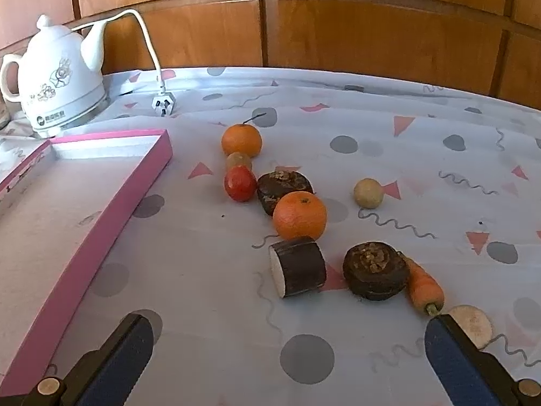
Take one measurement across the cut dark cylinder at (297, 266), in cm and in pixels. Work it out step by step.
True span ~ 3.2 cm
Edges: (292, 240), (303, 293)
Span in pixels = sqrt((303 - 292)**2 + (293 - 240)**2) = 54 px
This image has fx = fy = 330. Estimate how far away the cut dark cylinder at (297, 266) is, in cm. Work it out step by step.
Distance from the camera = focal length * true span / span in pixels = 330 * 3.2 / 54 = 19.6 cm
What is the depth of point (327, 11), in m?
0.43
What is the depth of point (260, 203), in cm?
27.6
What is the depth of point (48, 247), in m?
0.23
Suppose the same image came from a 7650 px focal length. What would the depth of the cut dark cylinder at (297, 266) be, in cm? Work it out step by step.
Distance from the camera = focal length * true span / span in pixels = 7650 * 3.2 / 54 = 453.3 cm
